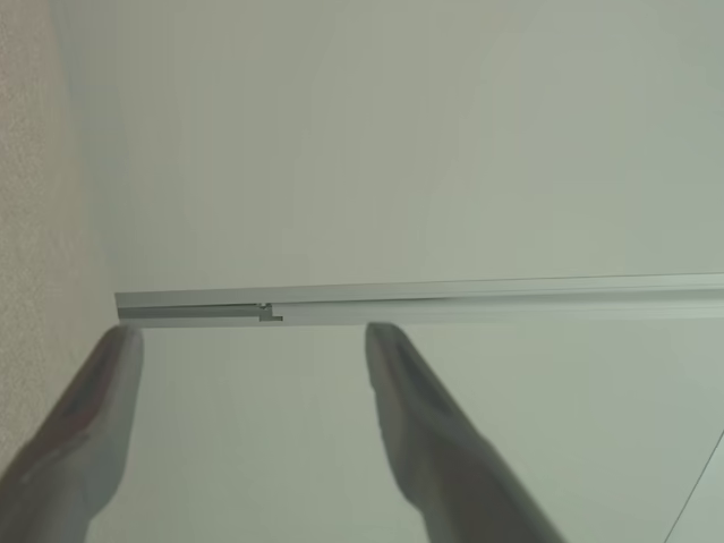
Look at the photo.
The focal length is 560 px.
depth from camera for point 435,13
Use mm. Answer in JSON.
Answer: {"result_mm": 621}
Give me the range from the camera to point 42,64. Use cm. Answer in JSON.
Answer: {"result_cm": 30.0}
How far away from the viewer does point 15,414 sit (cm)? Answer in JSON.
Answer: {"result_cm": 22.3}
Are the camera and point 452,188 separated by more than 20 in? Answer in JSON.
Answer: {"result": true}
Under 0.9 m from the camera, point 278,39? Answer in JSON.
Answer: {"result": true}
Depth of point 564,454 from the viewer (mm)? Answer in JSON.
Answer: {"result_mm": 966}
